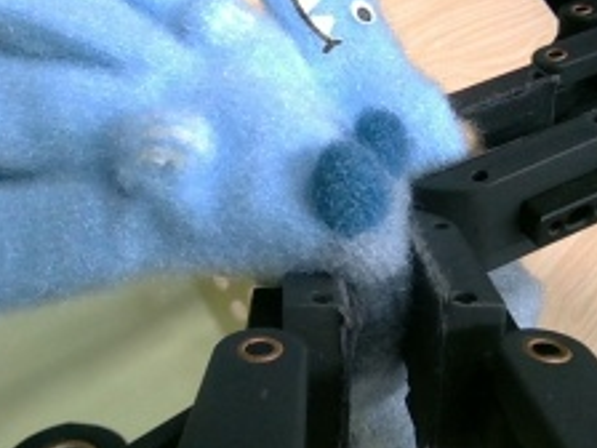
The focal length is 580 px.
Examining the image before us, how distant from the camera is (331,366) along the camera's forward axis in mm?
79

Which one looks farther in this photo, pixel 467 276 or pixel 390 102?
pixel 390 102

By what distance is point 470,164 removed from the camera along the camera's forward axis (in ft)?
0.33

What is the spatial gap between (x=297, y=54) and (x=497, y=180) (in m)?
0.04

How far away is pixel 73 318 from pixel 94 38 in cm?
16.5

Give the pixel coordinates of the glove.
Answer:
[139,129]

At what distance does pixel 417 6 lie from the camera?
464mm

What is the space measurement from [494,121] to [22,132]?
0.300 ft

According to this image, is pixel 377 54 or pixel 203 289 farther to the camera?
pixel 203 289

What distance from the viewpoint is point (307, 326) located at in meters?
0.08

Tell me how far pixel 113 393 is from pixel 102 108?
15.9cm

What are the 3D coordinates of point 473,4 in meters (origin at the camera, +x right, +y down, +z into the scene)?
(0.158, -0.198, 0.514)

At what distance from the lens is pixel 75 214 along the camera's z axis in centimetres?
9.4

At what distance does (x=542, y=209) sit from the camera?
0.360 ft

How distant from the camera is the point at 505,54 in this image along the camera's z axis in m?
0.51

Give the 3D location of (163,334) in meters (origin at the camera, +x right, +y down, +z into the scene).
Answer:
(-0.055, 0.046, 0.242)

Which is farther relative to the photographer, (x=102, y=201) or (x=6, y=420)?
(x=6, y=420)

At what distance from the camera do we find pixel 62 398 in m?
0.21
